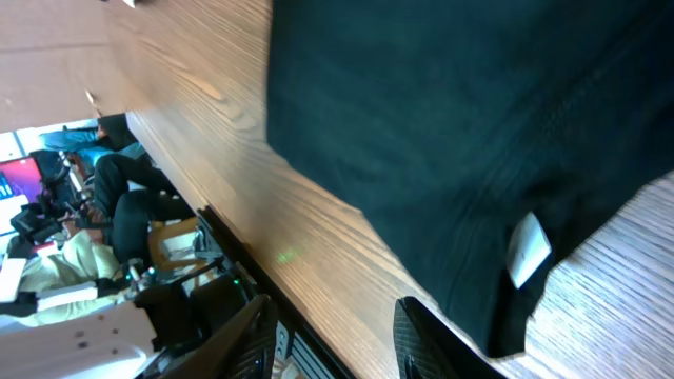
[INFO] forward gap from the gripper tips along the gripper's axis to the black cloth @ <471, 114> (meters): 0.115
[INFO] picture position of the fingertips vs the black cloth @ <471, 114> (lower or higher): lower
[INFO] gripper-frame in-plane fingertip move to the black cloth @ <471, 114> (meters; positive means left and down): -0.075, -0.030
